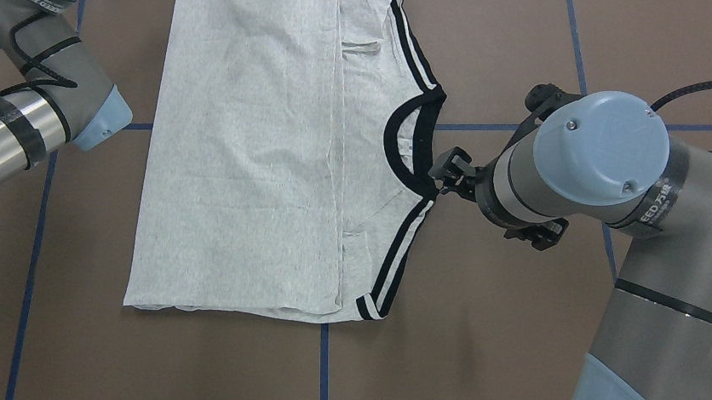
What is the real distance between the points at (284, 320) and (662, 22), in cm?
77.2
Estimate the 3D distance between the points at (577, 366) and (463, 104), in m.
0.408
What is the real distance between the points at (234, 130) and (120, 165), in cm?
17.3
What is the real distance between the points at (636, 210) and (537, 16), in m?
0.646
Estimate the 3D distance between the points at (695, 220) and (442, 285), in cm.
42.9
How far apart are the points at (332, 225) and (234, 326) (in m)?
0.190
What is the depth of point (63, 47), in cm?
65.0
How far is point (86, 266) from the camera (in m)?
0.820
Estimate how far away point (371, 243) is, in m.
0.823
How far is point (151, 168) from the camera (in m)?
0.863
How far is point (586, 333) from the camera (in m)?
0.793
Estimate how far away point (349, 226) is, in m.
0.835
